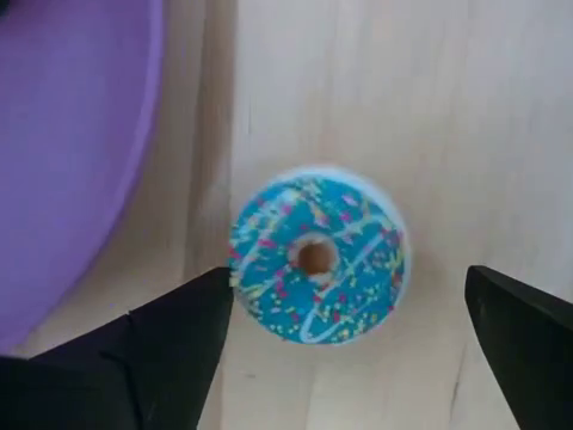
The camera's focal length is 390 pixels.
Question: Would taping a card over the right half of the image leave the purple plate @ <42, 157> mostly uncovered?
A: no B: yes
Answer: B

Question: If this photo were rotated 360 degrees, which side would the purple plate @ <42, 157> be on, right or left?
A: left B: right
Answer: A

